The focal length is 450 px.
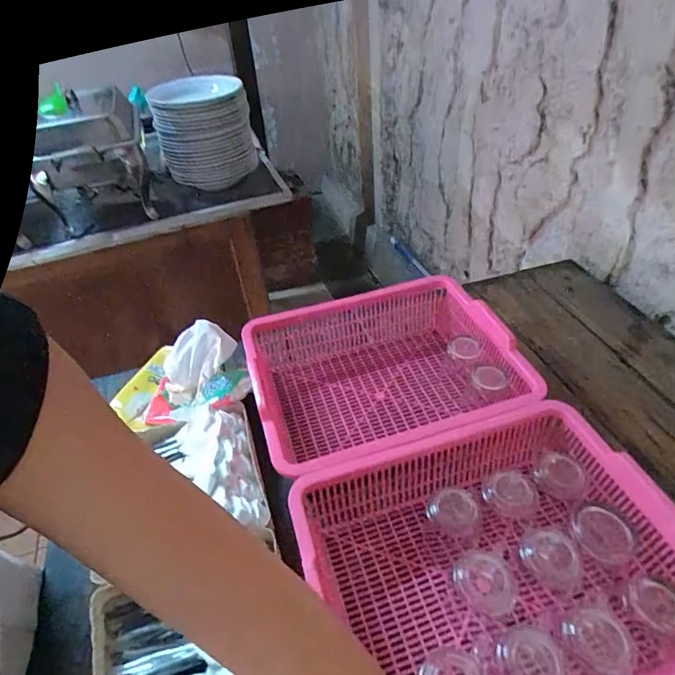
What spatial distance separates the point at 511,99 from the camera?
1.302 meters

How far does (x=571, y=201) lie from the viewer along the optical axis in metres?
1.052

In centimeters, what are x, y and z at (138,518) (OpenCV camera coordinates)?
(-9.5, 8.7, 21.7)

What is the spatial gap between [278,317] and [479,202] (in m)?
0.886

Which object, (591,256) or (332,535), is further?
(591,256)

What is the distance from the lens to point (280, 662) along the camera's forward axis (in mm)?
243

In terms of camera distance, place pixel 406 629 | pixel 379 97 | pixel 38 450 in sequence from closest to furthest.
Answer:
pixel 38 450, pixel 406 629, pixel 379 97

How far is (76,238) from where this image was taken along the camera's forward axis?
1.005 m

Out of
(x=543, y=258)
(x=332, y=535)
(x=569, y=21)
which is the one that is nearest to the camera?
(x=332, y=535)

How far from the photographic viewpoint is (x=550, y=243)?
3.844 feet

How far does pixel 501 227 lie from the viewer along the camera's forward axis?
4.381 feet

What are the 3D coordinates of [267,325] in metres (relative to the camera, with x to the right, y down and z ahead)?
(-0.123, -0.021, 0.795)

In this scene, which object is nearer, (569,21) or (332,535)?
(332,535)

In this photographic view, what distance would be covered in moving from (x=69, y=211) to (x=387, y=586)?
107.8 centimetres

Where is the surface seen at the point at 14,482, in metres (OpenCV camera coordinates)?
(-0.146, 0.066, 0.205)

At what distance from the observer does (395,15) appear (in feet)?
4.859

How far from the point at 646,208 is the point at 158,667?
3.462 ft

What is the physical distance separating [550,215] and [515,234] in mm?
156

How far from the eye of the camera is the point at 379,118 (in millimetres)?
1789

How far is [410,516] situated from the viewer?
602mm

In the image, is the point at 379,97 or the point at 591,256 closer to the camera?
the point at 591,256

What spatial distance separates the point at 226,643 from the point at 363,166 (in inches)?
81.72

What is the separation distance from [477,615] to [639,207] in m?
0.809
